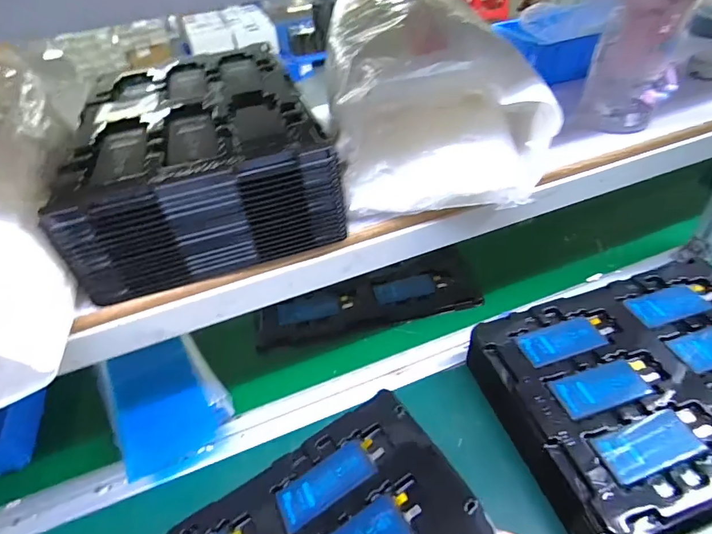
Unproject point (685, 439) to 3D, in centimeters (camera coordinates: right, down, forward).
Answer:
(30.3, 15.7, 42.2)

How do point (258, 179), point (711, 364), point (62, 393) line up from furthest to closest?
point (62, 393), point (711, 364), point (258, 179)

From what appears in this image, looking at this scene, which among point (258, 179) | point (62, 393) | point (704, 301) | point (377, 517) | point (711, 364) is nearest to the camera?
point (258, 179)

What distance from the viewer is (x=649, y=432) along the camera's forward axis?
0.428 metres

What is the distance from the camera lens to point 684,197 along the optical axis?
2.088 feet

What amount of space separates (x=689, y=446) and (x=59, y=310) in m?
0.553

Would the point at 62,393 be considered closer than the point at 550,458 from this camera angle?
No

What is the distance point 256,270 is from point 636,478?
383 mm

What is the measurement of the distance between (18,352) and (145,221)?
0.122 metres

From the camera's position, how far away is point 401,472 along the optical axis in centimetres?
42.4

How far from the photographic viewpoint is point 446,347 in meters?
0.593

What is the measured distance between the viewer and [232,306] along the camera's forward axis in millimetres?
416

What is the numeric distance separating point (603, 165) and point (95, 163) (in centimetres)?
51.9

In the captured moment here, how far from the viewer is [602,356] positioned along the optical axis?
48.7 centimetres

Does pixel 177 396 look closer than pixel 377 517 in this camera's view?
No

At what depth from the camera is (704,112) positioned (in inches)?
20.12

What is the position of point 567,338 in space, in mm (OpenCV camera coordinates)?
(240, 79, 507)

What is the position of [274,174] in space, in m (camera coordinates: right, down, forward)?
(-0.067, -0.076, 0.346)

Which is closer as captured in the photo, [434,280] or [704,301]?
[704,301]

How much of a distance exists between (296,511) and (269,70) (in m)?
0.468

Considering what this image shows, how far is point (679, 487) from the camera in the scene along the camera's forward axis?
1.278 ft

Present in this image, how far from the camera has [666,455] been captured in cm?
41.3

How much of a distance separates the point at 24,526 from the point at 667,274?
0.806 metres
